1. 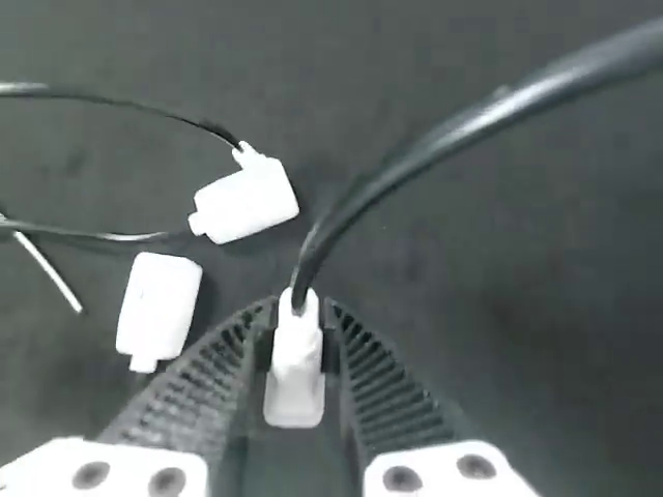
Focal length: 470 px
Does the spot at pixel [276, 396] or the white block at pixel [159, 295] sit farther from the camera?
the white block at pixel [159, 295]
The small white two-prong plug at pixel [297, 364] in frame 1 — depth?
around 11.7 centimetres
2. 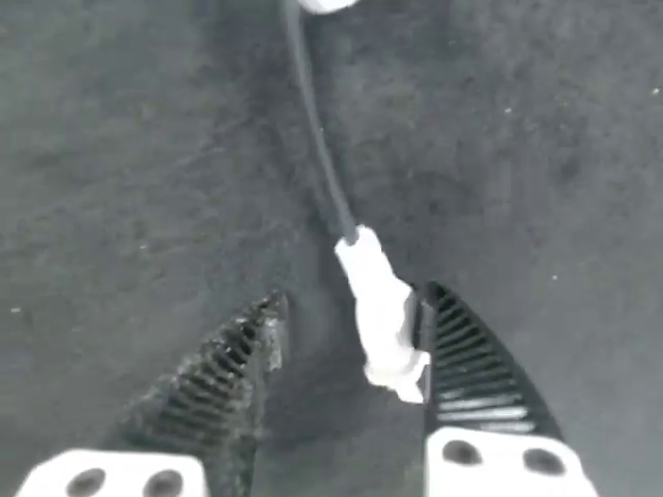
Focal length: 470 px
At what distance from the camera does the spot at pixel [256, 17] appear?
around 9.5 centimetres
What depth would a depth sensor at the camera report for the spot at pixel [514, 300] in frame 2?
around 13.7 centimetres
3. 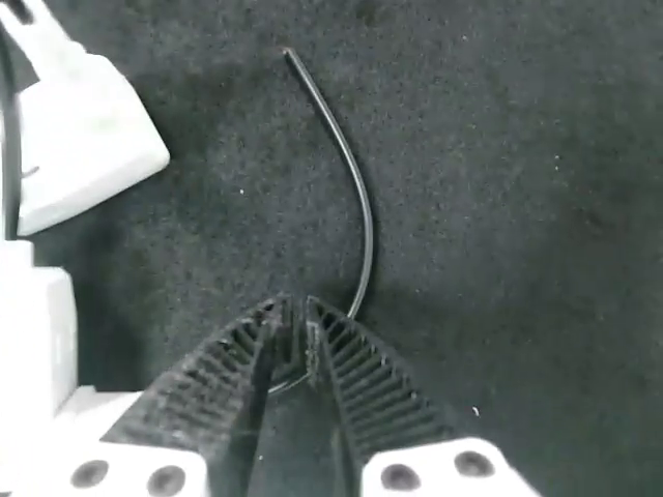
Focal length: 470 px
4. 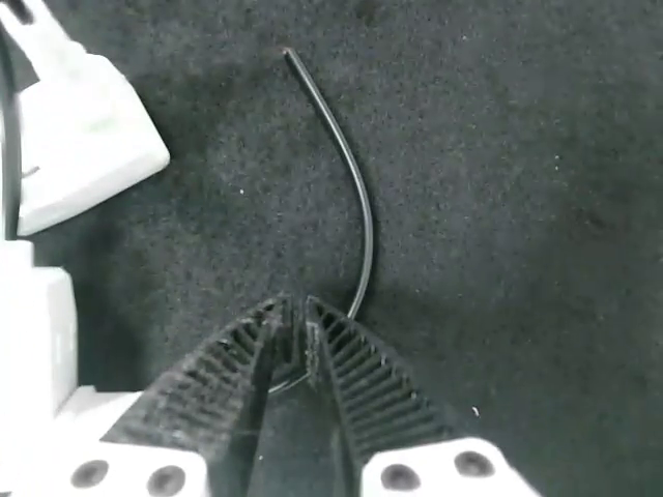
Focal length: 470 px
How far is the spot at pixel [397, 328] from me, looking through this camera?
around 16.5 centimetres
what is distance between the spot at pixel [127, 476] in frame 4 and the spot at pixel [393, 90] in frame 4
around 14.3 centimetres
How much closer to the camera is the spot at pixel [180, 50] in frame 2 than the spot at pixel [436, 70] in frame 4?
7.5 centimetres
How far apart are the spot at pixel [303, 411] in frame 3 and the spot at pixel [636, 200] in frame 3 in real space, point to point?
around 14.1 centimetres
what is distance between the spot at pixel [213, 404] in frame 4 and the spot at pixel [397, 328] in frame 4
around 8.6 centimetres
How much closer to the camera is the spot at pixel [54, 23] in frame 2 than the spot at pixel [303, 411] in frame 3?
6.7 centimetres
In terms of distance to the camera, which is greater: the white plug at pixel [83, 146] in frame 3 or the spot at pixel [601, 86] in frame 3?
the spot at pixel [601, 86] in frame 3
